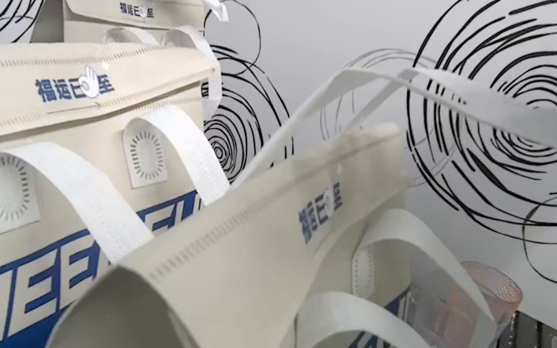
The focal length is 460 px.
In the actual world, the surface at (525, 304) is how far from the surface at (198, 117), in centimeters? 56.3 cm
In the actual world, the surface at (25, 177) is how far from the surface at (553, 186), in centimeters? 61.6 cm
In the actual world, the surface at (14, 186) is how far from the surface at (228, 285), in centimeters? 14.4 cm
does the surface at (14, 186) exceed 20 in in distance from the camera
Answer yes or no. no
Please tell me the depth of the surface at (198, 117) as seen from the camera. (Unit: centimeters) 30.2 cm
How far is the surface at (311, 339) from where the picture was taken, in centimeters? 12.8 cm
